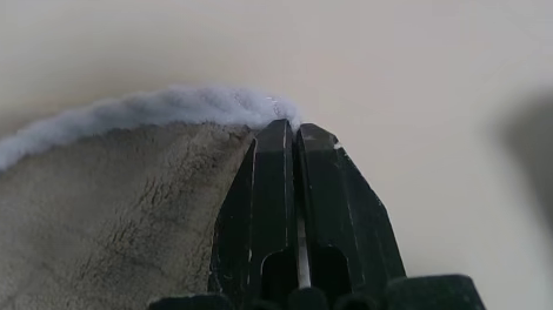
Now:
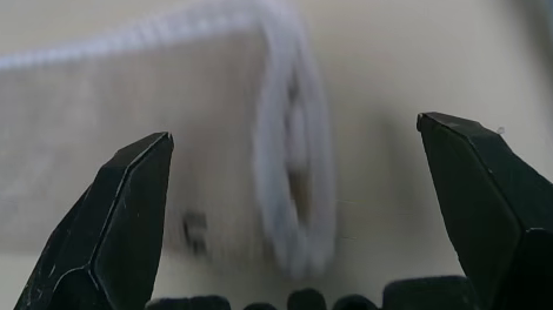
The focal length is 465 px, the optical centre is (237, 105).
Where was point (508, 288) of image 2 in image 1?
on the gripper
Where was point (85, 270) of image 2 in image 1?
on the gripper
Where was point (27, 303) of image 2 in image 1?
on the gripper
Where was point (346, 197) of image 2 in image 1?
out of view
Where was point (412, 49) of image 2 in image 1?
[462, 158]
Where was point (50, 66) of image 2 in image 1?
out of view
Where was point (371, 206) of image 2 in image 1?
out of view
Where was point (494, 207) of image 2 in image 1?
on the gripper
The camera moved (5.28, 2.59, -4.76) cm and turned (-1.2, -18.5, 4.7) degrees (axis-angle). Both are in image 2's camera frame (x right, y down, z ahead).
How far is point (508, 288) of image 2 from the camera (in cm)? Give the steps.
In image 1: it moves with the camera, so can't triangulate
Depth ≈ 8.1 cm
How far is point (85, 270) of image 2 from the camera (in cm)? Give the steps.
In image 1: it moves with the camera, so can't triangulate
Depth ≈ 7.5 cm
